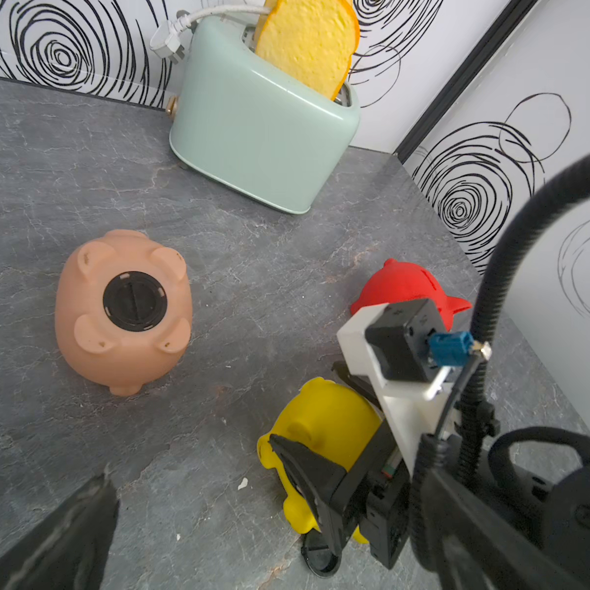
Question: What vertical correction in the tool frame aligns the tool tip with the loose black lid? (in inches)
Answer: It's 9 inches down.

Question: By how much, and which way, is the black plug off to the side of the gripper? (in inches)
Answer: Something like 4 inches left.

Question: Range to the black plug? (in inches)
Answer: Estimated at 10 inches.

